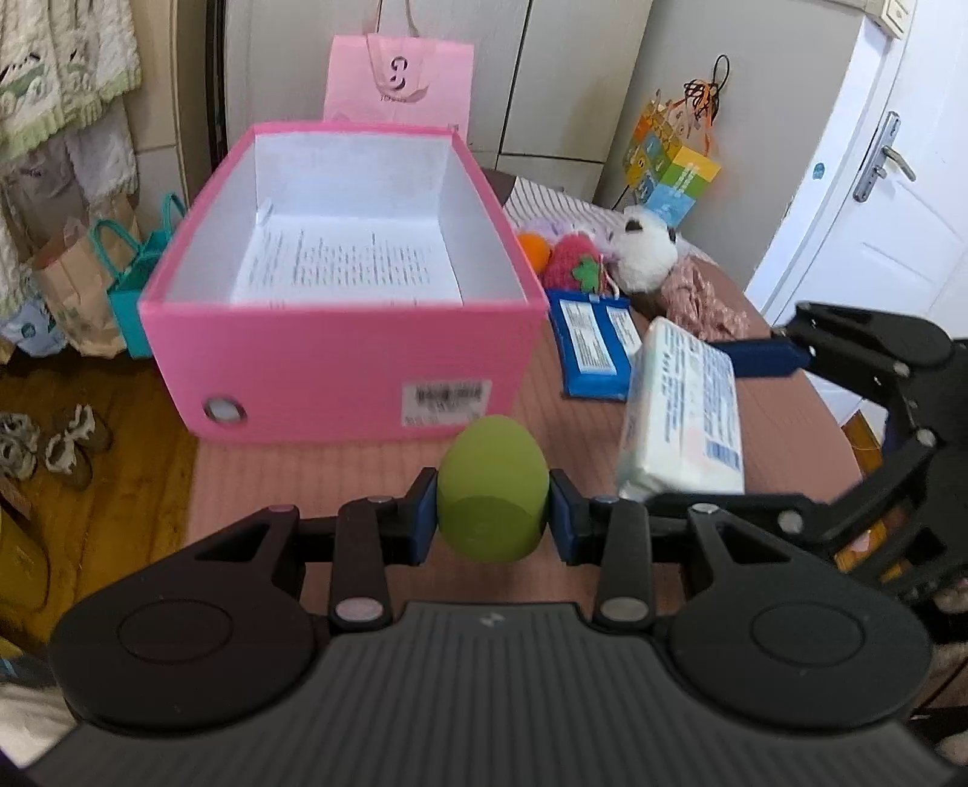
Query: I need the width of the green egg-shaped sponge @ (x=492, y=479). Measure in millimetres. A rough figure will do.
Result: 34 millimeters
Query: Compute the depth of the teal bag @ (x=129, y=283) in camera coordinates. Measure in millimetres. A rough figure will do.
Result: 776 millimeters
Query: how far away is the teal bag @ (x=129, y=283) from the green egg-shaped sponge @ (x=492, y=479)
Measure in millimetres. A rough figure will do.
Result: 1073 millimeters
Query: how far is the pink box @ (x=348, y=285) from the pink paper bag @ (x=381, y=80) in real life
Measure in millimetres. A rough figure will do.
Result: 690 millimeters
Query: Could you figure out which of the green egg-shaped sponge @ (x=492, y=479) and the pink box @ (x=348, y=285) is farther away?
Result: the pink box
